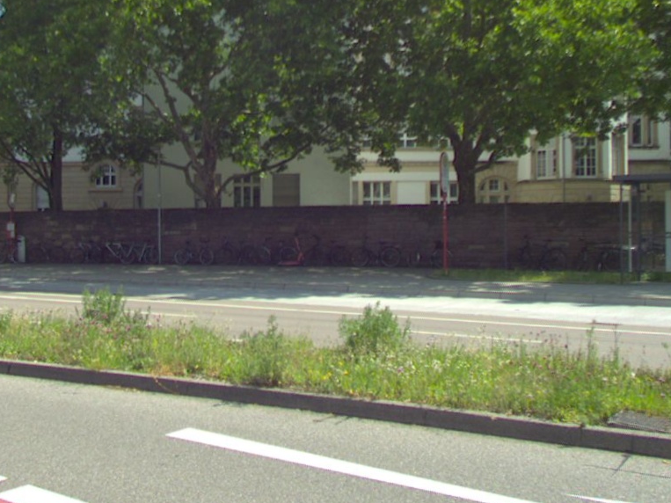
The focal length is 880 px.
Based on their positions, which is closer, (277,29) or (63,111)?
(277,29)

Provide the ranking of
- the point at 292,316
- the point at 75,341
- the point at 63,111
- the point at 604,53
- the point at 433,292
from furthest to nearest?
the point at 63,111 > the point at 604,53 > the point at 433,292 > the point at 292,316 > the point at 75,341

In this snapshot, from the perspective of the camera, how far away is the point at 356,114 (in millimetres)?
35994

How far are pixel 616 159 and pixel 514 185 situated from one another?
632 centimetres

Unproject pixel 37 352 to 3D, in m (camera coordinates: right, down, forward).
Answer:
(-2.85, 0.95, 8.13)

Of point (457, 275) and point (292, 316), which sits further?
point (457, 275)

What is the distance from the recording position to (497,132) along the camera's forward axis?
29.7m

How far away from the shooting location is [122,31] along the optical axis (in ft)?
83.4

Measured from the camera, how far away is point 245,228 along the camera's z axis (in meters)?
33.5

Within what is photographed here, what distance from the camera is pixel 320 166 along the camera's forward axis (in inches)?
1760

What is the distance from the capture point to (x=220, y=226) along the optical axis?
33.8m

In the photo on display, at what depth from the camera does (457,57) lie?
2692cm

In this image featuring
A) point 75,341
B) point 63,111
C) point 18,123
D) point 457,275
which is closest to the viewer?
point 75,341

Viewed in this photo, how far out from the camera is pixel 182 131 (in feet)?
116

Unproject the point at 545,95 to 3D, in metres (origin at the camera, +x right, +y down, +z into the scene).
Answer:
(5.34, -3.95, 23.87)

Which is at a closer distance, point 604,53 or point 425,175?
point 604,53

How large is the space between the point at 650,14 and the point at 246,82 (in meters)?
12.6

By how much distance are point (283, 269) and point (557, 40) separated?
1317 centimetres

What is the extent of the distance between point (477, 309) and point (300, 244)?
1448 centimetres

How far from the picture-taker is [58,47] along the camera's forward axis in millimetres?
32089

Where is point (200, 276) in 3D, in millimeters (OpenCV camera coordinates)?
(-4439, 804, 28636)

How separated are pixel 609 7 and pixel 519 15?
2196mm

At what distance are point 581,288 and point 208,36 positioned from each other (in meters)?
12.8
